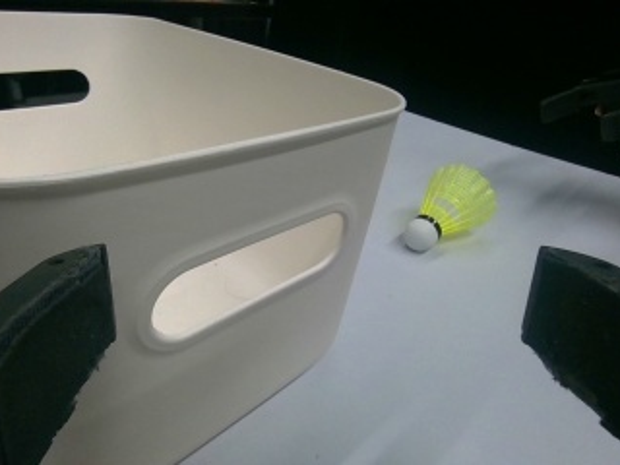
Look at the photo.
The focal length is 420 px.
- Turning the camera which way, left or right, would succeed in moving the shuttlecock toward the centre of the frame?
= right
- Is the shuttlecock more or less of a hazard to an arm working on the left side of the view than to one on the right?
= less
